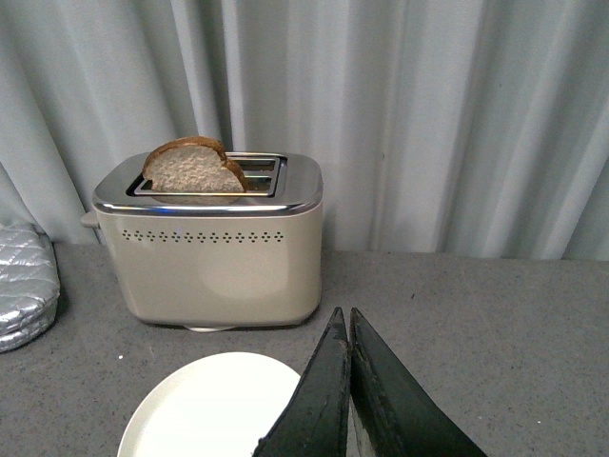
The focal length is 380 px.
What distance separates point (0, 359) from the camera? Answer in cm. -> 44.3 centimetres.
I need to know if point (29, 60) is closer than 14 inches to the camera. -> No.
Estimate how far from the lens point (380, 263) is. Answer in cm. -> 60.8 centimetres.
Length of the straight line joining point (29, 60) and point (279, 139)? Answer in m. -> 0.360 metres.
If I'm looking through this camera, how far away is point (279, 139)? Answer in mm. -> 594 millimetres.
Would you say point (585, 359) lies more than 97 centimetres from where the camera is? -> No.
